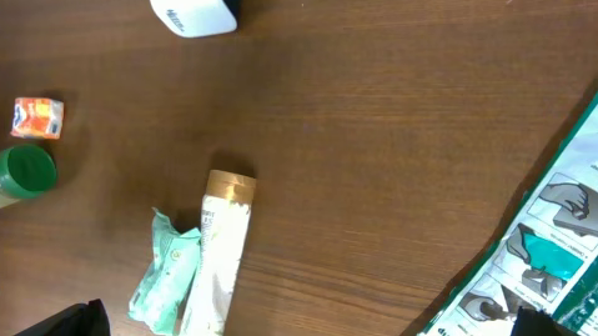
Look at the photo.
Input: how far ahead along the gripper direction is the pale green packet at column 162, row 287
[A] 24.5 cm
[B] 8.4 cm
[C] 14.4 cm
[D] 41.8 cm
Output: A
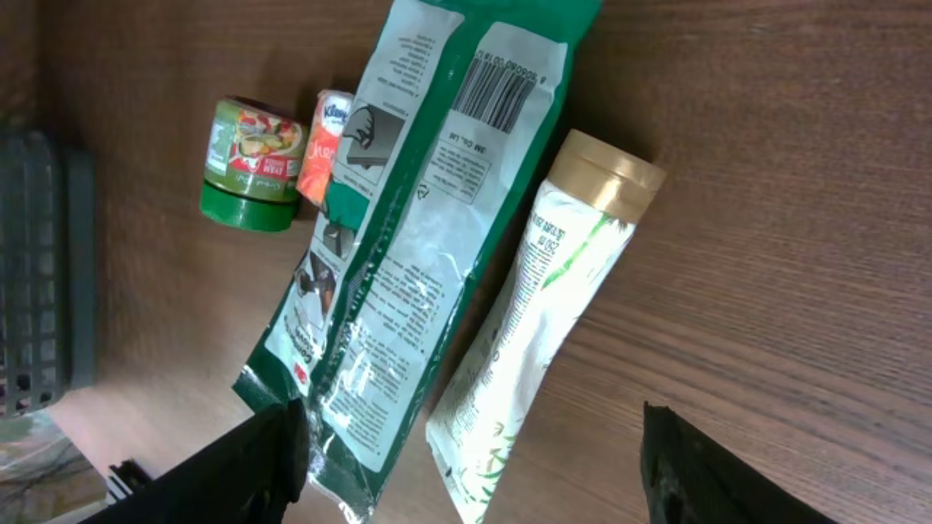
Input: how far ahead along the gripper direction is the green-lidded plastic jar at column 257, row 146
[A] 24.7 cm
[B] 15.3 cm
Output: A
